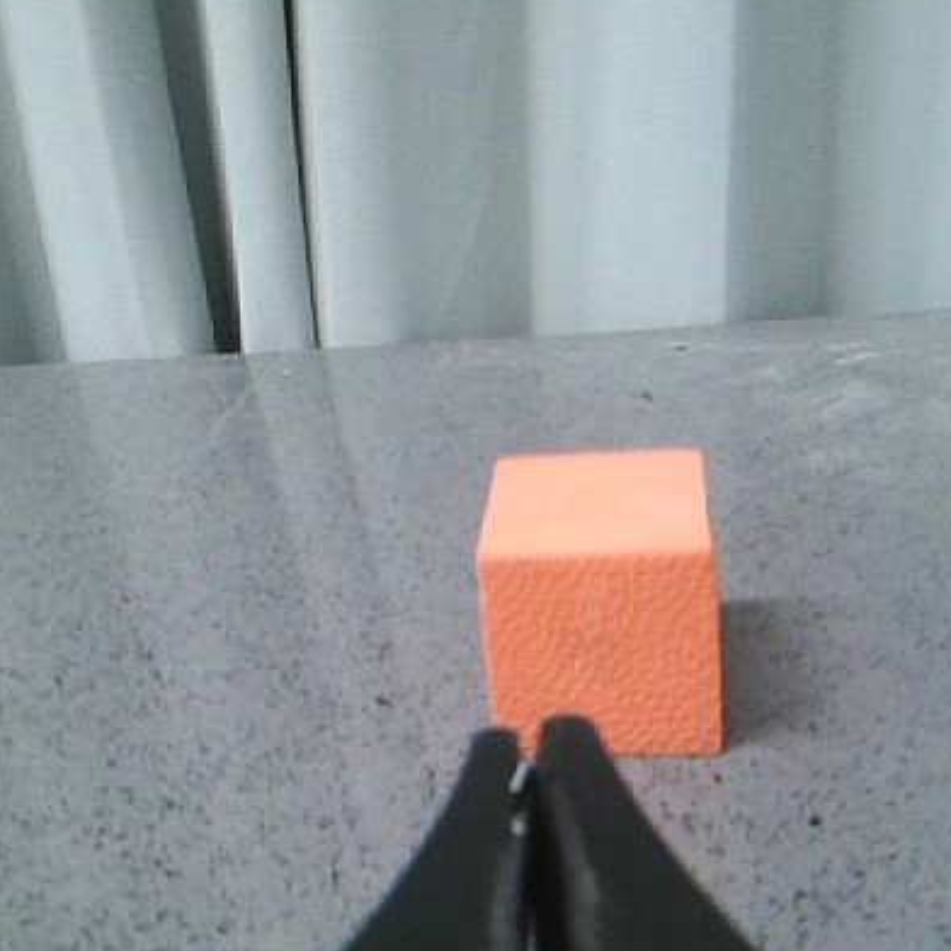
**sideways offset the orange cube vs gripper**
right: 1.3 cm

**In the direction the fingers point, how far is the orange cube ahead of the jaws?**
16.6 cm

